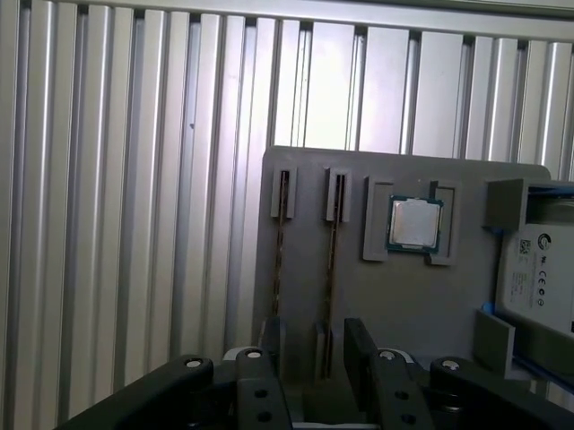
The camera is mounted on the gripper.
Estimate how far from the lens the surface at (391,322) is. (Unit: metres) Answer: 0.253 m
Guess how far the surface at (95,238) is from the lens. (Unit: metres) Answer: 0.257 m
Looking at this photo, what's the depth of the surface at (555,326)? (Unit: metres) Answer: 0.195 m
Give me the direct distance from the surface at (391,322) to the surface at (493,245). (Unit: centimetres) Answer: 9.1 cm
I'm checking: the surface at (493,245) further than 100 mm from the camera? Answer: yes
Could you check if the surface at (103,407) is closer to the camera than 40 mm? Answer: no
